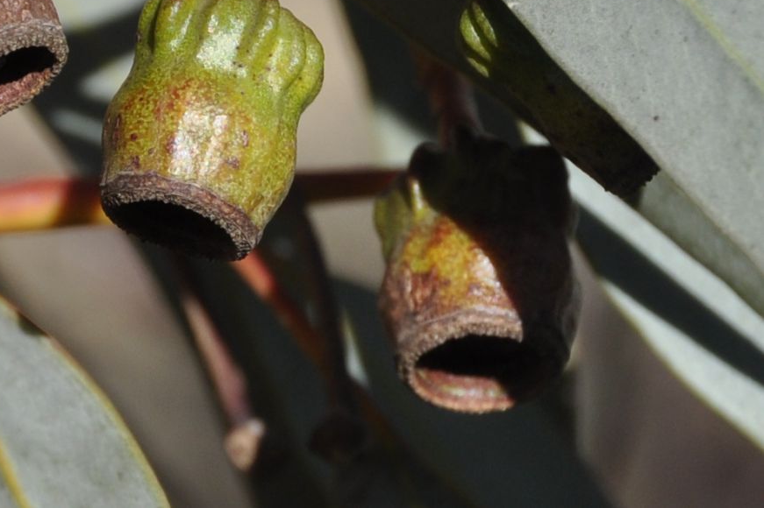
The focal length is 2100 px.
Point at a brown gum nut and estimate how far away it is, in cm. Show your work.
Position in the image: (483, 285)
Edges: (459, 410), (511, 152)
Apparent size = sqrt((511 - 459)**2 + (410 - 152)**2) = 263 px
Physical size ~ 1.3 cm
Depth = focal length * physical size / apparent size = 2100 * 1.3 / 263 = 10.4 cm
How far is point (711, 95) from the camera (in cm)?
8.8
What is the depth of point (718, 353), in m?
0.13
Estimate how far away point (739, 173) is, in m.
0.09
